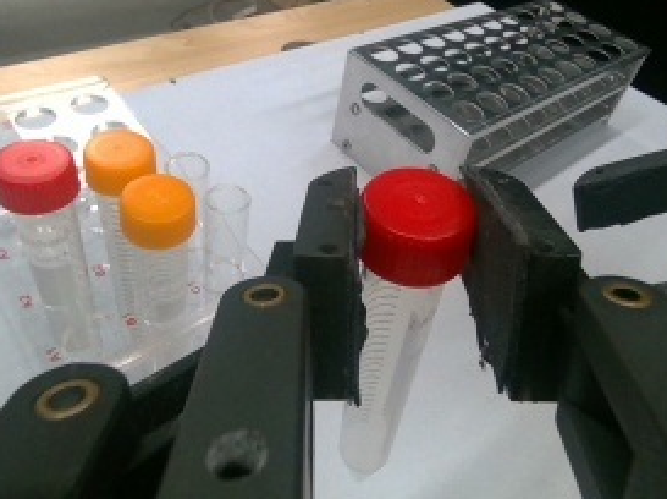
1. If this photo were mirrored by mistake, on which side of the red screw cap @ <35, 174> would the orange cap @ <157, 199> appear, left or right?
left
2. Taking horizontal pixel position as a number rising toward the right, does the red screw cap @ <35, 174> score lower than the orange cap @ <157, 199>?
yes
